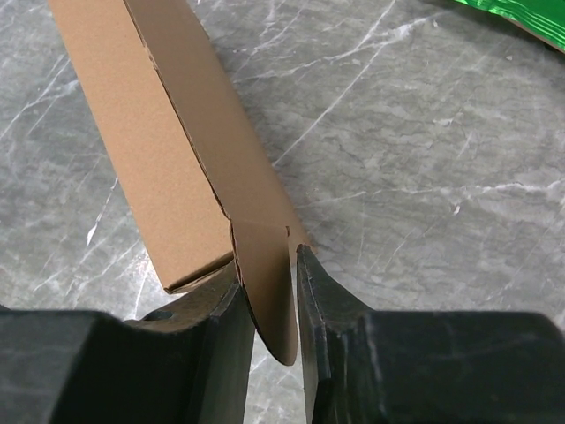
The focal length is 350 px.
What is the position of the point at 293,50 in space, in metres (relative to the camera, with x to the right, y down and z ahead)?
(0.005, -0.168, 0.364)

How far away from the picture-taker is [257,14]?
0.379 m

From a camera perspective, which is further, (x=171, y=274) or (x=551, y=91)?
(x=551, y=91)

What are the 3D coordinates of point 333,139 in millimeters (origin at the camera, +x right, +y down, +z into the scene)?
(43, -70, 342)

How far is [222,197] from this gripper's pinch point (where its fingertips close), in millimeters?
37

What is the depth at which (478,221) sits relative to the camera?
30.6 centimetres

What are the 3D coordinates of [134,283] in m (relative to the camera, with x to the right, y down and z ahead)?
(-0.161, 0.077, 0.360)

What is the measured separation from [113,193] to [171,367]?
0.375 meters

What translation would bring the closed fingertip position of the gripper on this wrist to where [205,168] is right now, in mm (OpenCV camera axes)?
(-34, -38, 13)

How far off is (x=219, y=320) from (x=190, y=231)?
9.0 cm

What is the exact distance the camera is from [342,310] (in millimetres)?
79

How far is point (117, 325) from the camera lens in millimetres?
40

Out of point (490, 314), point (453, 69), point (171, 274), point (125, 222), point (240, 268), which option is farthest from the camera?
point (125, 222)

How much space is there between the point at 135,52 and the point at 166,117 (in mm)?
42

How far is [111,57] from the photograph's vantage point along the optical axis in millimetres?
181

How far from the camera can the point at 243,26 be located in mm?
380

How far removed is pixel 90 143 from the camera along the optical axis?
0.396 meters

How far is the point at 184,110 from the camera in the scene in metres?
0.175

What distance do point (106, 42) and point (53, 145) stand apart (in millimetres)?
287

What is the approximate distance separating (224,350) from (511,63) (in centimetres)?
36.7

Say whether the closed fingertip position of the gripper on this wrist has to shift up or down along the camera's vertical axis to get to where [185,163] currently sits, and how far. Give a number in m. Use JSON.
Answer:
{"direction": "up", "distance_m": 0.040}

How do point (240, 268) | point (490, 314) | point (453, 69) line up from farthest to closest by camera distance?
point (453, 69), point (240, 268), point (490, 314)

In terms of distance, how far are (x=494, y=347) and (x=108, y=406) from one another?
0.138 feet

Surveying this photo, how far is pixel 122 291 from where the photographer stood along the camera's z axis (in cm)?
36.2

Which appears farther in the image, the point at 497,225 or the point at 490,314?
the point at 497,225

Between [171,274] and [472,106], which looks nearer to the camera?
[171,274]

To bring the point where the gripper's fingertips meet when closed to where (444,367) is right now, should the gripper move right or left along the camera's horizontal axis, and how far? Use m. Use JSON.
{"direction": "right", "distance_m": 0.019}
